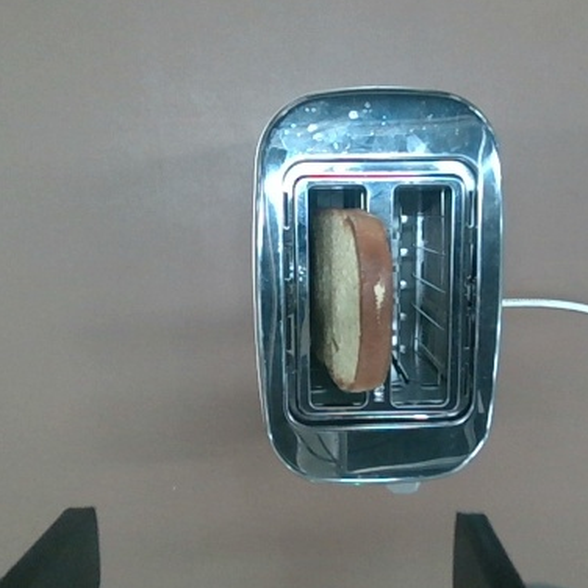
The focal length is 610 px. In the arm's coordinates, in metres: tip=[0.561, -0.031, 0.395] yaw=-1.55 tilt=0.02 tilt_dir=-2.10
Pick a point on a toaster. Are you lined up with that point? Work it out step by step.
Toaster: pixel (404, 155)
Going straight down, the gripper lands at: (297, 358)
Gap right in the image ≈ 0.065 m
Gap up in the image ≈ 0.124 m
Image right, in the arm's axes = (cos(yaw), sin(yaw)) = (cos(-1.55), sin(-1.55)) = (0.021, -1.000)
Image up, in the arm's axes = (-sin(yaw), cos(yaw)) = (1.000, 0.021)
Move = gap right × image right + gap up × image up = 0.065 × (0.021, -1.000) + 0.124 × (1.000, 0.021) = (0.125, -0.062) m
Goal = tip + move = (0.561, -0.031) + (0.125, -0.062) = (0.686, -0.093) m
Length of the move = √(0.125² + (-0.062)²) = 0.140 m
Lined up (within 0.02 m)? 0.140 ≥ 0.02, so no
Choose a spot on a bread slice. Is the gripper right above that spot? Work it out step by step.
Bread slice: pixel (352, 257)
Going straight down, the gripper lands at: (297, 358)
Gap right in the image ≈ 0.031 m
Gap up in the image ≈ 0.064 m
Image right, in the arm's axes = (cos(yaw), sin(yaw)) = (cos(-1.55), sin(-1.55)) = (0.021, -1.000)
Image up, in the arm's axes = (-sin(yaw), cos(yaw)) = (1.000, 0.021)
Move = gap right × image right + gap up × image up = 0.031 × (0.021, -1.000) + 0.064 × (1.000, 0.021) = (0.065, -0.030) m
Goal = tip + move = (0.561, -0.031) + (0.065, -0.030) = (0.626, -0.061) m
Length of the move = √(0.065² + (-0.030)²) = 0.072 m
Lined up (within 0.02 m)? 0.072 ≥ 0.02, so no
